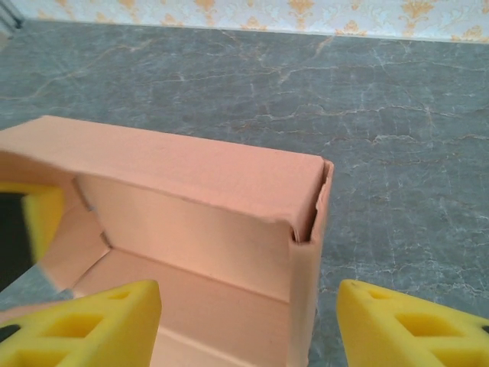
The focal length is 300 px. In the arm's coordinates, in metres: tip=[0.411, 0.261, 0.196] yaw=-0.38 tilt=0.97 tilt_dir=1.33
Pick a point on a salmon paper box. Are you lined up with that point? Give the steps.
Salmon paper box: at (219, 221)
Going straight down, the gripper lands at: (278, 316)
Error right in the image ≈ -0.023 m
Error up in the image ≈ 0.040 m
Image right, in the arm's axes = (cos(yaw), sin(yaw)) = (cos(-0.38), sin(-0.38)) = (0.929, -0.371)
Image up, in the arm's axes = (-sin(yaw), cos(yaw)) = (0.371, 0.929)
Move = error right * image right + error up * image up = -0.023 * (0.929, -0.371) + 0.040 * (0.371, 0.929) = (-0.007, 0.046) m
Target = tip + move = (0.411, 0.261) + (-0.007, 0.046) = (0.404, 0.307) m
Distance to move = sqrt((-0.007)^2 + 0.046^2) = 0.047 m
Lined up (within 0.02 m)? 0.047 >= 0.02, so no
